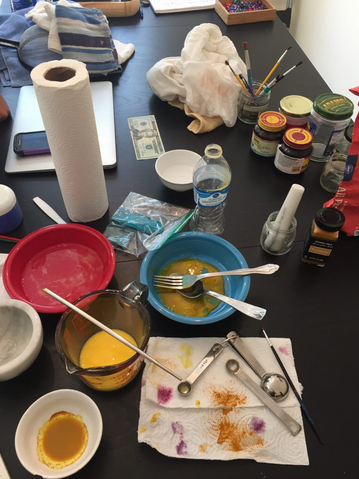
range to the paintbrush at pixel (292,387): 32.1 inches
front-most of the metal fork at pixel (192,279), the long metal stirring rod at pixel (110,332): the long metal stirring rod
the spot at (131,175) depth beyond the paper towel roll at pixel (72,137): 9.6 inches
measured distance the paintbrush at pixel (292,387) to the long metal stirring rod at pixel (110,332): 11.5 inches
